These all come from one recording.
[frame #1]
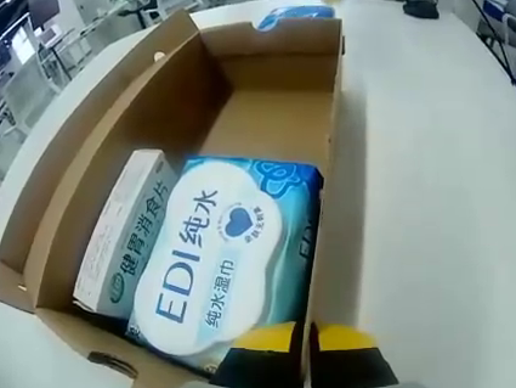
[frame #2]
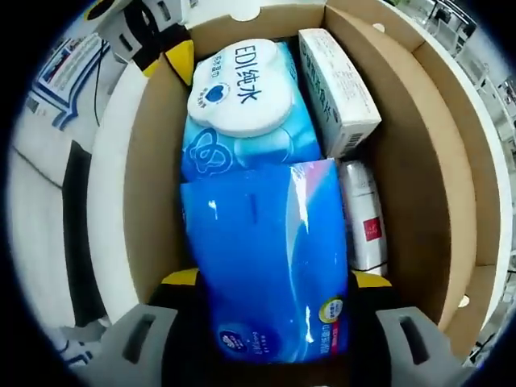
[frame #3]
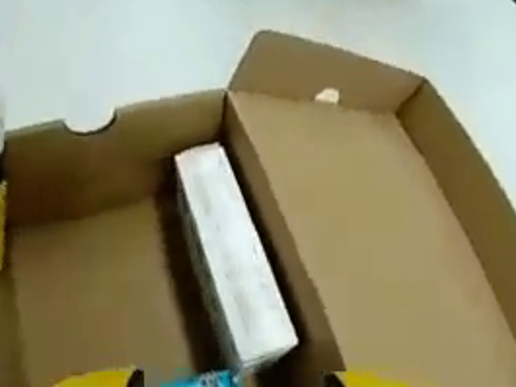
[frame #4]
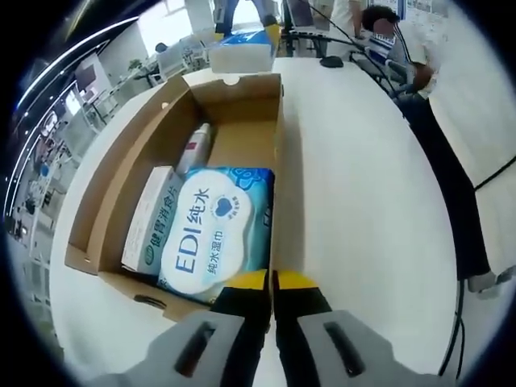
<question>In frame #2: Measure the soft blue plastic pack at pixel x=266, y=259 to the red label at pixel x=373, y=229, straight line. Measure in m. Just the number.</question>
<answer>0.080</answer>
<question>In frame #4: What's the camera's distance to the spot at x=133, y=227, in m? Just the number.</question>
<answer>0.129</answer>
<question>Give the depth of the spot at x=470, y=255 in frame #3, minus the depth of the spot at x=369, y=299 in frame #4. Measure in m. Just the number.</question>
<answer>0.113</answer>
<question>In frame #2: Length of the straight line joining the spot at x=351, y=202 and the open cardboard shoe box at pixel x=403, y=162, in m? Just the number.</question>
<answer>0.048</answer>
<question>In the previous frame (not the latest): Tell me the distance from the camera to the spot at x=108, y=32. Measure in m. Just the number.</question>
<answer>0.381</answer>
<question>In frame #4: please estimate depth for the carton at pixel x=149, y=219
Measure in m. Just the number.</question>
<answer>0.133</answer>
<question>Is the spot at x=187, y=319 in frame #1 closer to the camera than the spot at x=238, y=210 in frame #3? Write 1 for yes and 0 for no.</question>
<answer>1</answer>
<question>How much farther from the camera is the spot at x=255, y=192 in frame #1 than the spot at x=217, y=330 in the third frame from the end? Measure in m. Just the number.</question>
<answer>0.064</answer>
